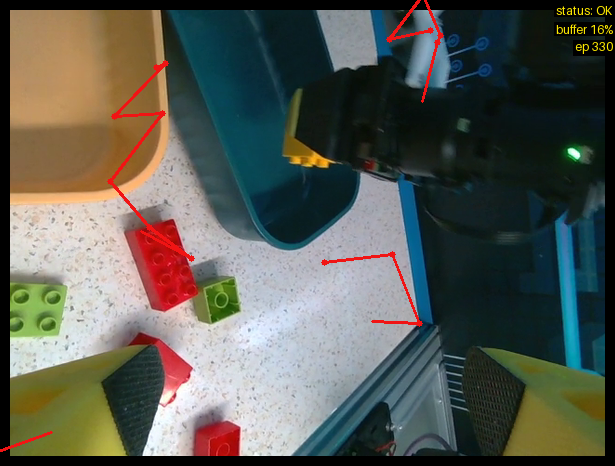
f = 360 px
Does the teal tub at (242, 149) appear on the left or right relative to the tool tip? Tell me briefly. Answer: Pretty sure it's left.
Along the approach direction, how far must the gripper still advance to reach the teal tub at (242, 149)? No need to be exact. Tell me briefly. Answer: 275 mm forward.
